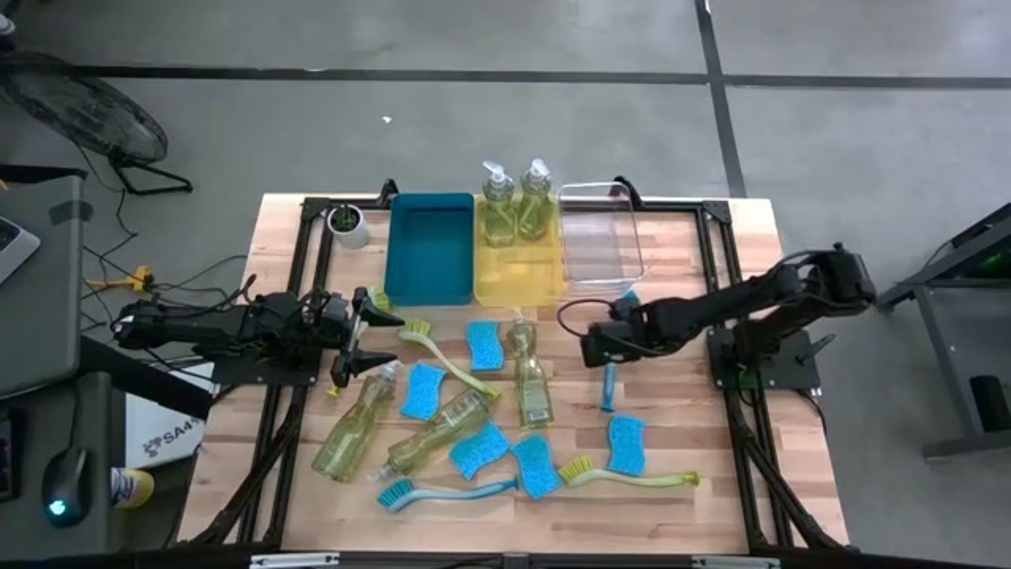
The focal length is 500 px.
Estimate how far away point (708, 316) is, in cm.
74.6
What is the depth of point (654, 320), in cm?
79.8
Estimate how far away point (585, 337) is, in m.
0.952
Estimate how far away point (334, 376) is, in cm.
81.1
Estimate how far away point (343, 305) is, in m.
0.832
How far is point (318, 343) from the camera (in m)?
0.861
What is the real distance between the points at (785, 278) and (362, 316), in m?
0.685
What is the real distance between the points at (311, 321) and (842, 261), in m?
0.817
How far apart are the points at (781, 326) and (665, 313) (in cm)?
20.0
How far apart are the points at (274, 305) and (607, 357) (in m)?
0.585
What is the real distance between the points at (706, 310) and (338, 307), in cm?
57.9
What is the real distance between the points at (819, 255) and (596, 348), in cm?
35.5
